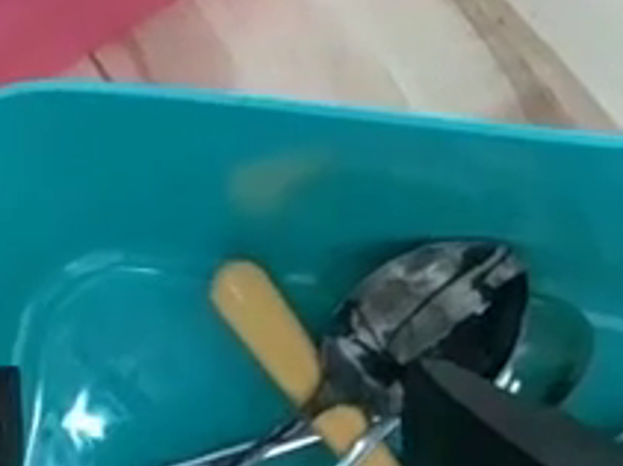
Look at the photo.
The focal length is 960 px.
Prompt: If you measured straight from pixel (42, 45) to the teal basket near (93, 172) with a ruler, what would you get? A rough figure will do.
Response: Approx. 3 inches.

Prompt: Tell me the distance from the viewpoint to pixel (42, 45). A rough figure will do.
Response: Approx. 12 inches.

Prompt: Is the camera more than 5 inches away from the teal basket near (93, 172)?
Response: Yes.

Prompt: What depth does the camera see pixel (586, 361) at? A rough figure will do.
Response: Approx. 13 inches.

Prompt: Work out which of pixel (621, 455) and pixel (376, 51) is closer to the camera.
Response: Pixel (621, 455).

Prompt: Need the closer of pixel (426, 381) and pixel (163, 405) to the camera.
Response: Pixel (426, 381).

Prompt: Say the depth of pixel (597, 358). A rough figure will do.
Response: Approx. 13 inches.

